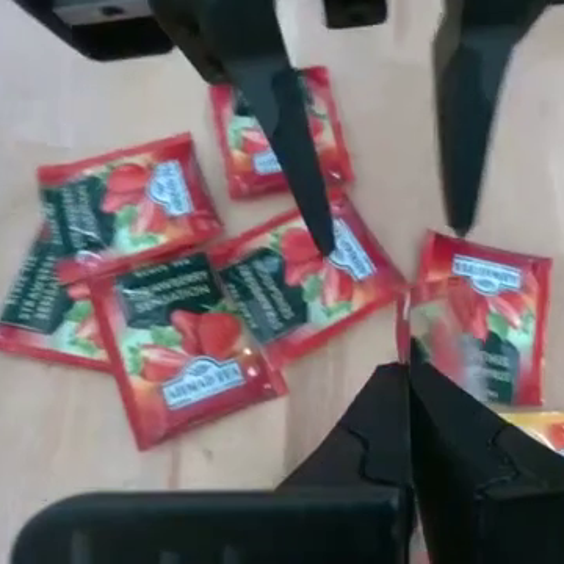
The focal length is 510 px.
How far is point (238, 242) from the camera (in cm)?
23.9
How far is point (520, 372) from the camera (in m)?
0.232
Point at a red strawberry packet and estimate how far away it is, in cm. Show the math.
Location: (130, 212)
Opposite edges: (49, 226), (205, 190)
Size in pixels = √((205 - 49)² + (226 - 190)²) = 160 px
Physical size ≈ 7.3 cm
Distance from the camera = focal length × physical size / size in pixels = 510 × 7.3 / 160 = 23.3 cm
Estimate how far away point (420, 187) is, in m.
0.265
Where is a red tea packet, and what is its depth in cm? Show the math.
Location: (193, 370)
Opposite edges: (159, 263), (212, 418)
Size in pixels = √((212 - 159)² + (418 - 263)²) = 164 px
Physical size ≈ 7.4 cm
Distance from the camera = focal length × physical size / size in pixels = 510 × 7.4 / 164 = 23.0 cm
